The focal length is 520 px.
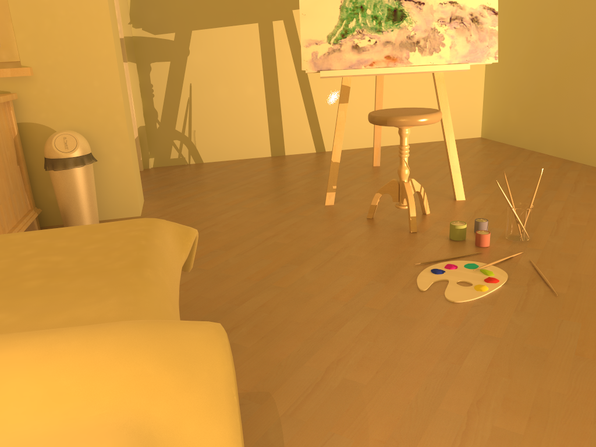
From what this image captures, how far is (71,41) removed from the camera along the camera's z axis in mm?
2611

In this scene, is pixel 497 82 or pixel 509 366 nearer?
pixel 509 366

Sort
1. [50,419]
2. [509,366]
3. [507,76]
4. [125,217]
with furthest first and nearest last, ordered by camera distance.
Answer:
[507,76] > [125,217] > [509,366] > [50,419]

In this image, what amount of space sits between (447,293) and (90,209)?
5.93ft

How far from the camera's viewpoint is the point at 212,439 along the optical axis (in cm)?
66

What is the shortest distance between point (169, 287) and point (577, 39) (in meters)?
3.56

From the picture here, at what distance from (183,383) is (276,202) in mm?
2397

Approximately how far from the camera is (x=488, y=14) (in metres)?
2.74

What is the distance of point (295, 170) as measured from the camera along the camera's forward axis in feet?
12.7

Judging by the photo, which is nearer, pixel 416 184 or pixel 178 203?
pixel 416 184

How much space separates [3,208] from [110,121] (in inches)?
28.3

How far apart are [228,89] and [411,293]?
287 cm

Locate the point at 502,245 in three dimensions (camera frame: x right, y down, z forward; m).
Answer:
(0.89, 0.10, 2.25)

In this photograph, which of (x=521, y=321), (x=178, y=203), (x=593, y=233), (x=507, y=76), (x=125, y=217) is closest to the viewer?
(x=521, y=321)

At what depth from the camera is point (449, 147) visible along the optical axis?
2891 mm

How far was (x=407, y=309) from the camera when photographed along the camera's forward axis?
5.74 ft

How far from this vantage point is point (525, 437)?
116cm

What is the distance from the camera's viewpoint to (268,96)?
429 cm

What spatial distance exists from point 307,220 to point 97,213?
1.10 meters

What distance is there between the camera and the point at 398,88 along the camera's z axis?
4.52 m

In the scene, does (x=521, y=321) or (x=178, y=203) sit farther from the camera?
(x=178, y=203)

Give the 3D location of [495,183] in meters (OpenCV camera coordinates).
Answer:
(1.24, -0.25, 3.25)

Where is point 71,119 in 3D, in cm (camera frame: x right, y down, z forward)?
(-119, -55, 272)
